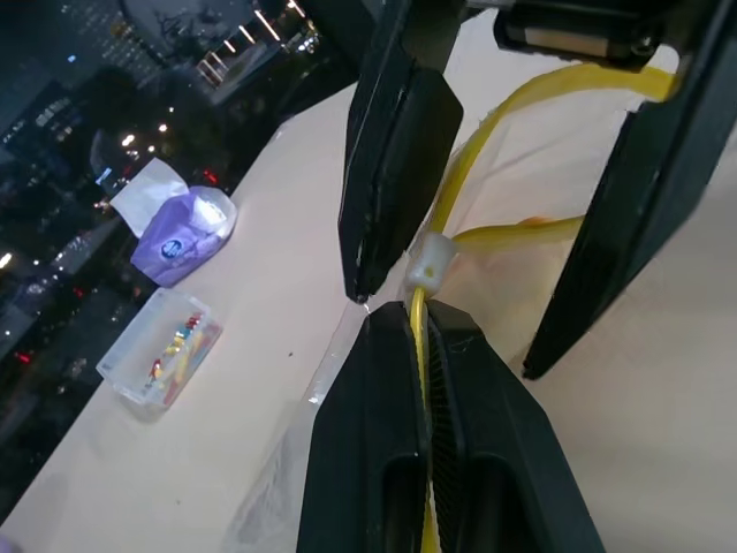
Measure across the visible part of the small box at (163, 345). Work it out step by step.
Physical span: about 11.1 cm
Endpoints: (124, 396), (199, 301)
Span in pixels = sqrt((199 - 124)^2 + (396 - 301)^2) = 121 px
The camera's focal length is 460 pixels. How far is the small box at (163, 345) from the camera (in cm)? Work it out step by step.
Depth = focal length * physical span / span in pixels = 460 * 11.1 / 121 = 42.2 cm
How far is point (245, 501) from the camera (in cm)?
26.1
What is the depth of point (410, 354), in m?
0.076
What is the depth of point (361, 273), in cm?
10.0
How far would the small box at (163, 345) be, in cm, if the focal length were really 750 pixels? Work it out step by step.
Depth = focal length * physical span / span in pixels = 750 * 11.1 / 121 = 68.8 cm
